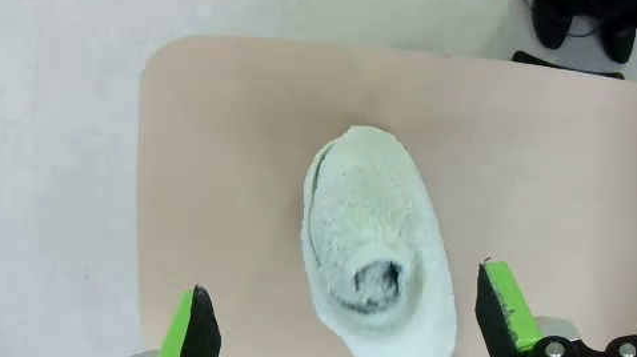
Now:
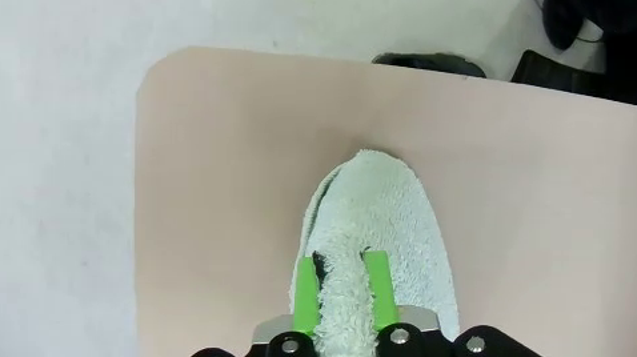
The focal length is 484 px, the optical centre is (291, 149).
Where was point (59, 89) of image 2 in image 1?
[57, 99]
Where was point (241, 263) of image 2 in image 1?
[243, 241]
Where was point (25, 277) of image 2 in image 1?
[25, 287]
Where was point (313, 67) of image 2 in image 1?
[309, 50]
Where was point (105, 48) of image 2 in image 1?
[103, 57]
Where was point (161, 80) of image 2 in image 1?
[165, 67]
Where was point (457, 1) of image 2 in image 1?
[448, 5]
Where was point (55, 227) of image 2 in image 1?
[54, 236]
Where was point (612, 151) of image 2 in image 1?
[595, 123]
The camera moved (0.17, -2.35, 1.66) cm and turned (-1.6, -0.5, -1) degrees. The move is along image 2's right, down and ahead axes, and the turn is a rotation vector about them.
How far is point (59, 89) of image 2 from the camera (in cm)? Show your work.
Same point in image 1: (57, 99)
Lens distortion: too large to triangulate
Estimated depth ≈ 131.2 cm
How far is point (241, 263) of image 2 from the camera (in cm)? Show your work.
Same point in image 1: (243, 241)
Lens distortion: small
Without the rotation = (243, 241) rotated by (1.6, 0.5, 1) degrees = (246, 226)
Parallax in y = 226 − 263 = -37 px
Pixels from centre = 226 − 149 = 77 px
Depth = (focal length × move down − pixels from centre × move ahead) ÷ parallax = (484 × (-2.35) − 77 × 1.66) ÷ (-37) = (-1137.4 − 127.82) ÷ (-37) = -1265.22 ÷ (-37) = 34.2 cm
